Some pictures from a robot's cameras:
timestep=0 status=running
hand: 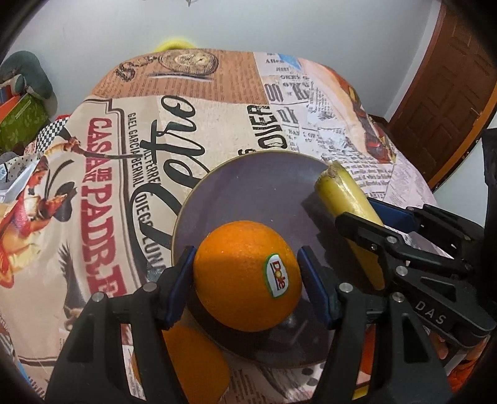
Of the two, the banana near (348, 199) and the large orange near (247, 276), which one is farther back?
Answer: the banana
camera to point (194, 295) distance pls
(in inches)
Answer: about 4.5 inches
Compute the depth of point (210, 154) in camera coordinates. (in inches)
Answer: about 8.8 inches
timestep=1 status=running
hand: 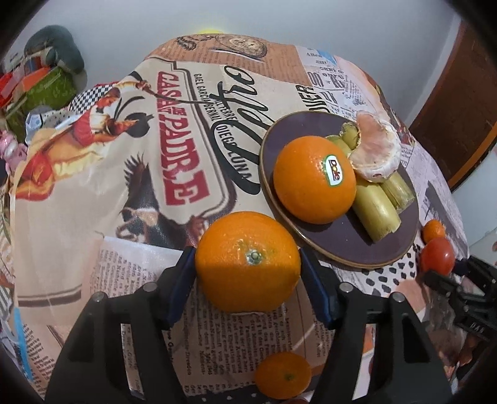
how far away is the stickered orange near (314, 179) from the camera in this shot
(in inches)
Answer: about 4.3 inches
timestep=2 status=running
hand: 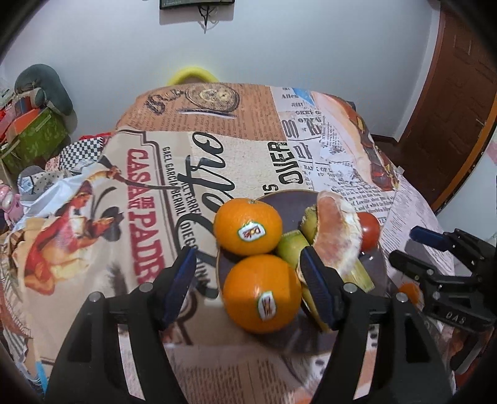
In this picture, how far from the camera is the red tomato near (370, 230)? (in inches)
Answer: about 6.8 inches
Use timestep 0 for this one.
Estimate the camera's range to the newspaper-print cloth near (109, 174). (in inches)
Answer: about 6.9 inches
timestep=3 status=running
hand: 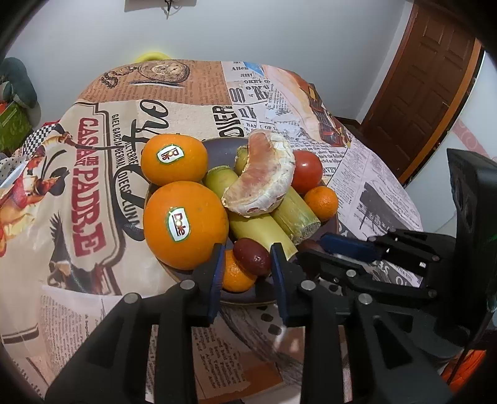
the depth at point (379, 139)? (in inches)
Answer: about 64.5 inches
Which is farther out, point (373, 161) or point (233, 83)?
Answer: point (233, 83)
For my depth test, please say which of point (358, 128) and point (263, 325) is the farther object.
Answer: point (358, 128)
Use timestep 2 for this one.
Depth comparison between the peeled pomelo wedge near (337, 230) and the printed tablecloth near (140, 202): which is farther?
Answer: the printed tablecloth
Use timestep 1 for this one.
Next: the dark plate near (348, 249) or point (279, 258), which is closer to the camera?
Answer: point (279, 258)
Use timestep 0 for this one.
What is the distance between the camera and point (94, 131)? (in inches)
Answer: about 7.4 inches
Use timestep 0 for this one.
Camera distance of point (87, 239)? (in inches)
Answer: about 4.8 inches
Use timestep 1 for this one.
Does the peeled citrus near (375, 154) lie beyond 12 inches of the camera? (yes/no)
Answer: no
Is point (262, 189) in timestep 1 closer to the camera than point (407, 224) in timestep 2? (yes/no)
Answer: yes
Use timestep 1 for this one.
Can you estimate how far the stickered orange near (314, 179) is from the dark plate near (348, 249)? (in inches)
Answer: about 2.9 inches
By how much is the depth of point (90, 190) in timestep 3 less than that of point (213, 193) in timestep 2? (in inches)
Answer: 3.8 inches
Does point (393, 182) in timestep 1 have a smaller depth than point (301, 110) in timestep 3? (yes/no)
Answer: yes
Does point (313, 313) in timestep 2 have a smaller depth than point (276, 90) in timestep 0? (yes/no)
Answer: yes
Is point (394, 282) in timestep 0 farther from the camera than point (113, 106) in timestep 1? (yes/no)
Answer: no
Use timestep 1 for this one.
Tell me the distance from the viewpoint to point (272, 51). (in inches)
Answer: about 14.3 inches
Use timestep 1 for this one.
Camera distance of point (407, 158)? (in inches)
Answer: about 9.5 inches
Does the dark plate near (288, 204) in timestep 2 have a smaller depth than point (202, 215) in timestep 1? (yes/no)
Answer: no
